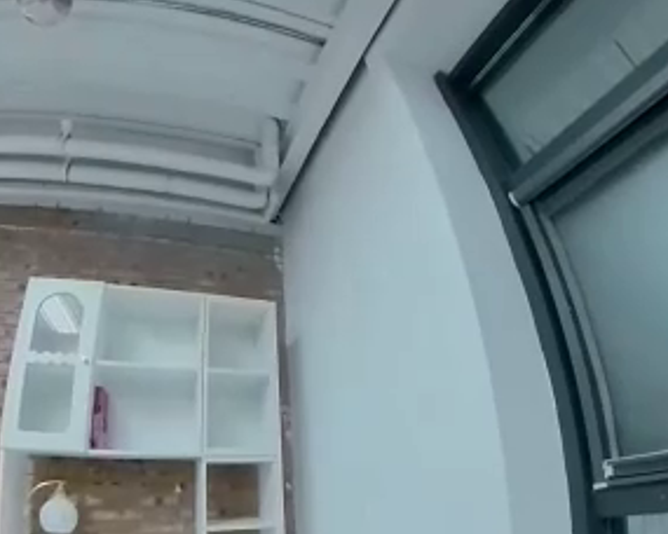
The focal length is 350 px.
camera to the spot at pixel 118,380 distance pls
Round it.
About 118 centimetres

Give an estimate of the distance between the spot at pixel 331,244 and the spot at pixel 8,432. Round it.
About 139 centimetres

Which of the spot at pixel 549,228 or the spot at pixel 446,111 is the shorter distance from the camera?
The spot at pixel 549,228

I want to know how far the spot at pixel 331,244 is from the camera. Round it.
About 149 centimetres

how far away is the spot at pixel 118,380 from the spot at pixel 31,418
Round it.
About 38 centimetres

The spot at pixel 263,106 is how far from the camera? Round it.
About 180 centimetres

